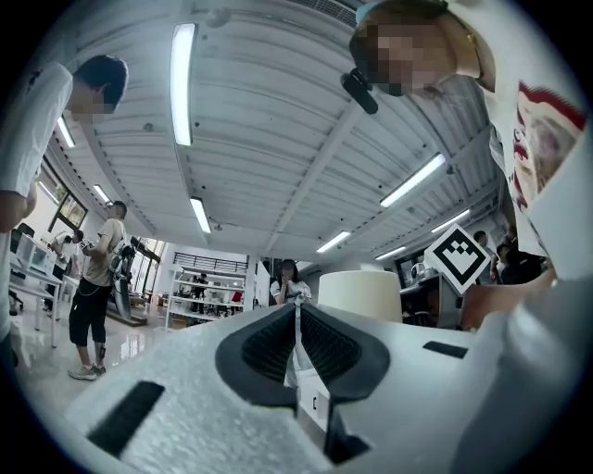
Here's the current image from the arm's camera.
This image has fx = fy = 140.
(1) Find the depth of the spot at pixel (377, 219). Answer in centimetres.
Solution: Approx. 315.6 cm
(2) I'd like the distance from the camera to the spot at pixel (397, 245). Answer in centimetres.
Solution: Approx. 432.3 cm
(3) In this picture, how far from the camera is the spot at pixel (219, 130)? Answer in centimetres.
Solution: Approx. 140.4 cm
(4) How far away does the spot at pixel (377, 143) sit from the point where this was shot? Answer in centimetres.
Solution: Approx. 160.0 cm
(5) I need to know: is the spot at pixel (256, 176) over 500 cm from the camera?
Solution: No
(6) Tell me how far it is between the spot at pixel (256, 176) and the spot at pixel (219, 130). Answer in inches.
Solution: Approx. 34.9 in
